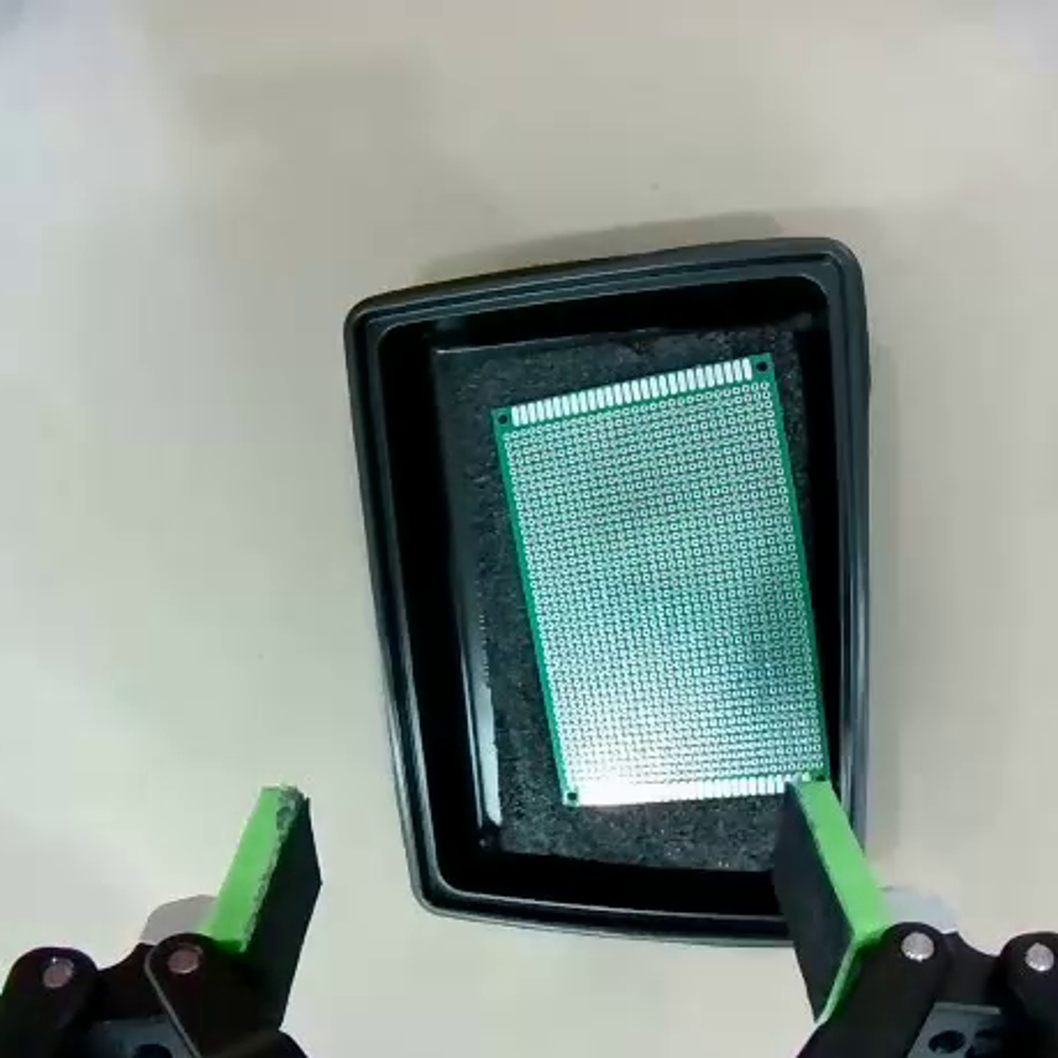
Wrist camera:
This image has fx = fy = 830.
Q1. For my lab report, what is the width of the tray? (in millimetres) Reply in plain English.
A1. It's about 133 mm across.

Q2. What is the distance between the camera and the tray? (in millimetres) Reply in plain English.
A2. It's roughly 233 mm from the lens.

